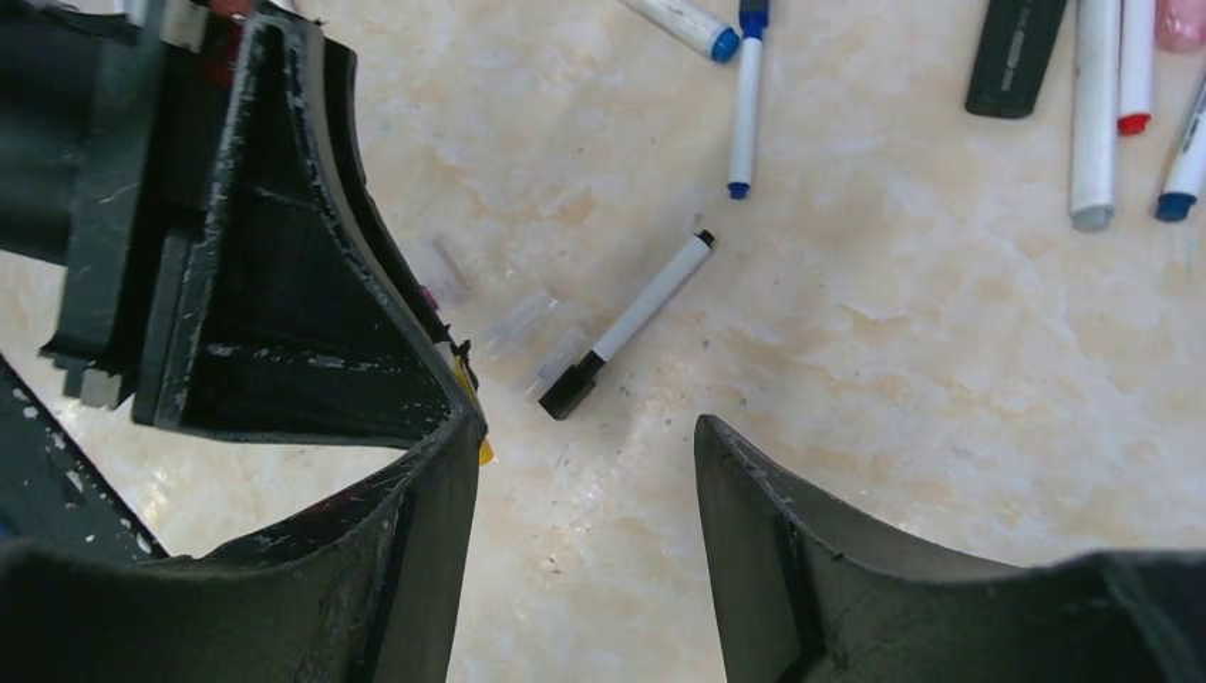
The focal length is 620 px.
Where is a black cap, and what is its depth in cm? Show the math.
Location: (571, 387)
Edges: (549, 412), (599, 358)
Span in the image = √((599 - 549)² + (412 - 358)²) = 74 px
Physical span ≈ 3.2 cm
Depth = focal length · physical span / span in the image = 620 · 3.2 / 74 = 26.8 cm
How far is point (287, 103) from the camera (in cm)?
13.0
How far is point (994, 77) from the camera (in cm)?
23.8
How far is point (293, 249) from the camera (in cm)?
14.9
